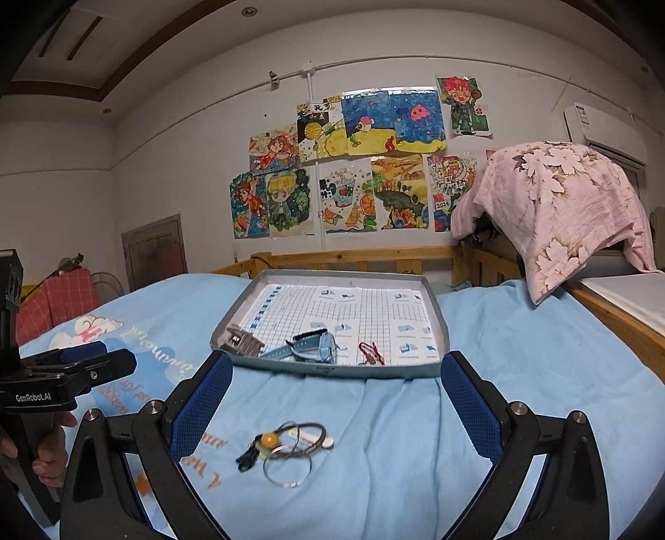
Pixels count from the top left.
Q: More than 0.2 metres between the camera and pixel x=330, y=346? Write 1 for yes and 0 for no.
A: 1
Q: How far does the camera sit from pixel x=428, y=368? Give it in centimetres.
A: 29.7 centimetres
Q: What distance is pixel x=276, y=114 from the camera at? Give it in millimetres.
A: 1176 millimetres
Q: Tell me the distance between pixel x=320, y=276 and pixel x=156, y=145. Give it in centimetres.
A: 191.1 centimetres
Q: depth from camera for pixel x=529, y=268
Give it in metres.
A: 0.364 metres
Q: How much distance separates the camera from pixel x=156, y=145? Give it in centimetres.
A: 141.1 centimetres
